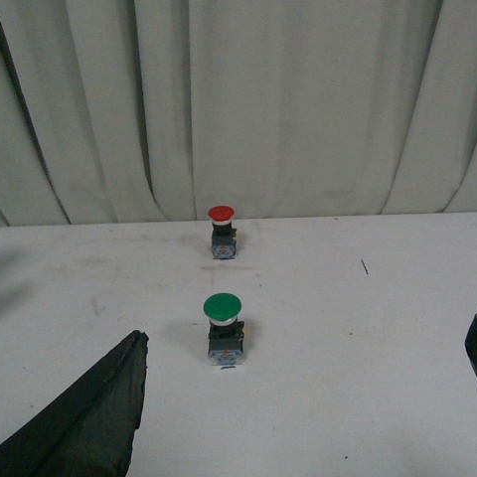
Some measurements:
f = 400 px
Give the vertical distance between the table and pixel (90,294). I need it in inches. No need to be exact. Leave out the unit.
0
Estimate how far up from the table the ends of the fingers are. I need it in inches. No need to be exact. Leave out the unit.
11
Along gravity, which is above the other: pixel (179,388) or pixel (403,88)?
pixel (403,88)
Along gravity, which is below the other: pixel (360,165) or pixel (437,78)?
pixel (360,165)
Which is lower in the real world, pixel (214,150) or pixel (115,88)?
pixel (214,150)
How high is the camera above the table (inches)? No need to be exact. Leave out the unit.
13
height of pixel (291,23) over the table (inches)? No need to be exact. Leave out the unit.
12
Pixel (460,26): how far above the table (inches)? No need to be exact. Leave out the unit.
12
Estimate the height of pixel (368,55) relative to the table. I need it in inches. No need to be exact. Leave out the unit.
11
